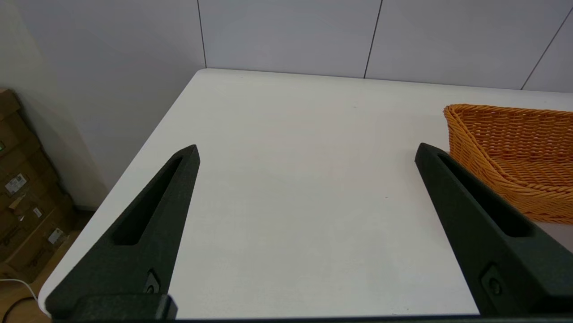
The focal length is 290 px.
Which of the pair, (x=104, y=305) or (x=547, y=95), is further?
(x=547, y=95)

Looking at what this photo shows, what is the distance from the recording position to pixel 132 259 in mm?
66

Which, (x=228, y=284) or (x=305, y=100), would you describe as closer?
(x=228, y=284)

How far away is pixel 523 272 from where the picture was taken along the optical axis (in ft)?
0.215

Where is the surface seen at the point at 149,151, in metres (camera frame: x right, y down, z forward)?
(-0.191, -0.018, 0.388)

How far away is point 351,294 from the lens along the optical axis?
0.257 metres

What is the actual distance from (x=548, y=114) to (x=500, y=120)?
66mm

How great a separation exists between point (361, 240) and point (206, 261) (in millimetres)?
158

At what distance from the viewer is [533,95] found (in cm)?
63.0

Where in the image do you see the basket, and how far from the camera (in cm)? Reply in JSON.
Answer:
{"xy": [515, 135], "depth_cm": 43.7}

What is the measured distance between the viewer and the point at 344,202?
0.343 m

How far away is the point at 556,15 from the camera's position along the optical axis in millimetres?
537

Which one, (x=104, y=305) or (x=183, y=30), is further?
(x=183, y=30)

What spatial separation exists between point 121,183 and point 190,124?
0.455 ft

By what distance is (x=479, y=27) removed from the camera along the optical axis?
0.551 m

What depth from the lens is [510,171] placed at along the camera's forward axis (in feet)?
1.409

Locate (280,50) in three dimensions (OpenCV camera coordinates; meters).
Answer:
(-0.022, -0.234, 0.585)

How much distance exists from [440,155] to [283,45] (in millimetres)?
532
